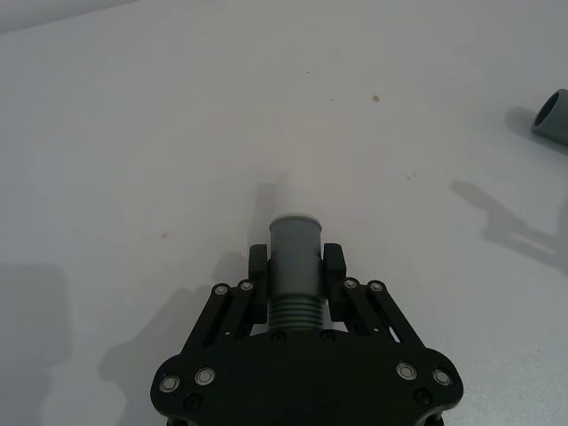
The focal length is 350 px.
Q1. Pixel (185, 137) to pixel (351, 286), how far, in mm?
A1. Approx. 105 millimeters

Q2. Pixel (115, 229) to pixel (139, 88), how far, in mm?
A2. Approx. 80 millimeters

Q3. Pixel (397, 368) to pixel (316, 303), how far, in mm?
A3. Approx. 49 millimeters

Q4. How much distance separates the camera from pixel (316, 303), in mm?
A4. Approx. 143 millimeters

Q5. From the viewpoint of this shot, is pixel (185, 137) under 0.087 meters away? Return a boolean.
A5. False

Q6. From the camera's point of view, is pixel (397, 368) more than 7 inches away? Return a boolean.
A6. False

